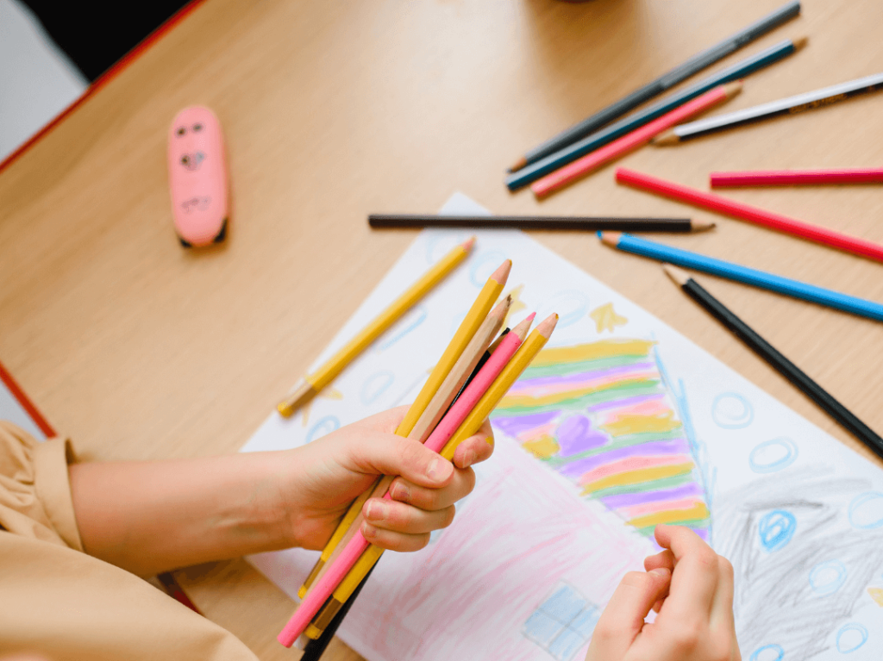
Input: Estimate depth: the black colored pencil at column 535, row 221.
Output: 44.5 centimetres
Input: Can you tell how much farther the camera is from the blue colored pencil at column 652, row 114 than from the yellow colored pencil at column 425, row 397?
Output: 10.0 centimetres
Input: Is the spot at pixel column 289, row 546 further back in the scene than the bundle of colored pencils at column 434, row 429? Write 1 for yes and 0 for no.
Output: 1
Input: I want to know how far the blue colored pencil at column 652, row 114 is from the beige colored pencil at column 428, row 417.
Output: 22.0 centimetres
